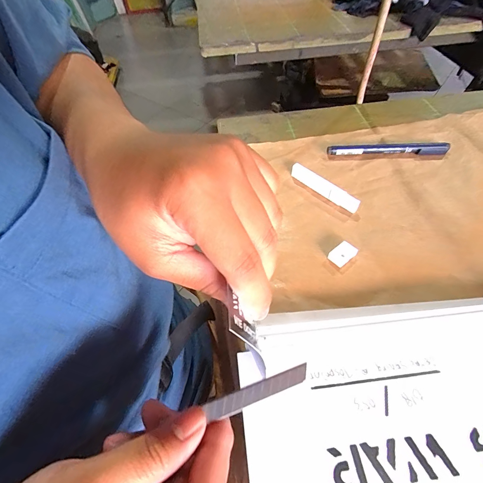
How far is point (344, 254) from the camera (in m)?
0.25
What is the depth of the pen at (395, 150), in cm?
34.4
